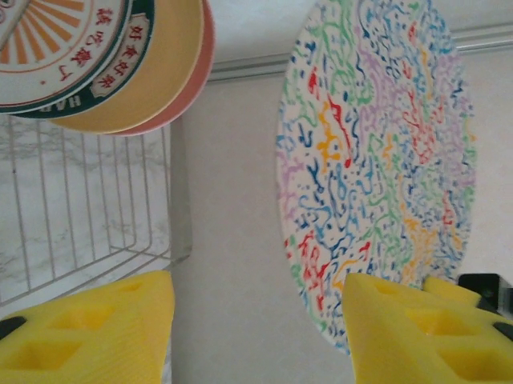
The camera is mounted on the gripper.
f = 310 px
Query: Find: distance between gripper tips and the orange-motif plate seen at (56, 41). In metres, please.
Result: 0.232
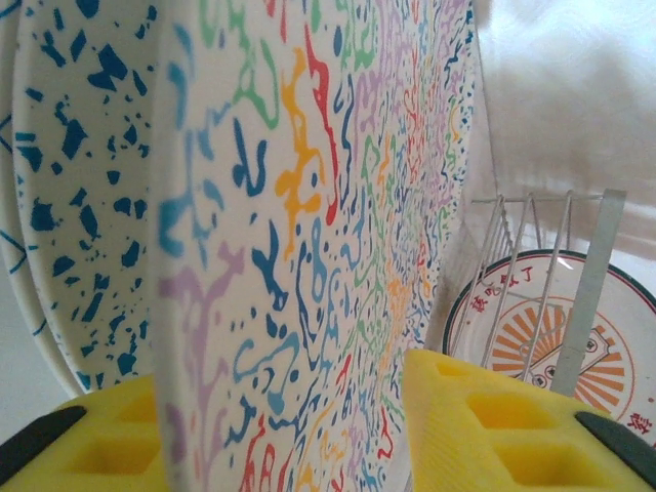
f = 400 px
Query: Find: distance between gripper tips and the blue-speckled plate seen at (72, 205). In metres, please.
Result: 0.066
